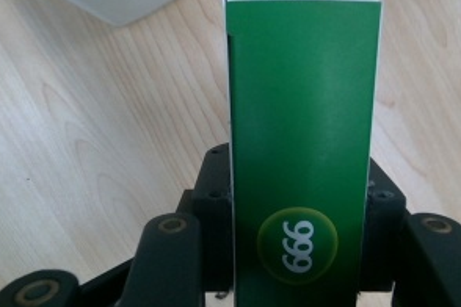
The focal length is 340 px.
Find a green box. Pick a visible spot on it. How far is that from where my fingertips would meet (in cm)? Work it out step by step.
Where the fingertips would meet: at (283, 173), depth ≈ 11.2 cm
Green box: at (301, 39), depth ≈ 6.4 cm
Forward = object depth - fingertip depth = 6.4 - 11.2 = -4.8 cm
Right of the fingertips ≈ 0.0 cm
Down from the fingertips ≈ -2.8 cm
Total distance = √(forward² + right² + down²) = √((-4.8)² + 0.0² + (-2.8)²) = 5.6 cm
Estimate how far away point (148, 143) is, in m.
0.255
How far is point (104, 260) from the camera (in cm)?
26.5
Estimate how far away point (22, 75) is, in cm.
24.2
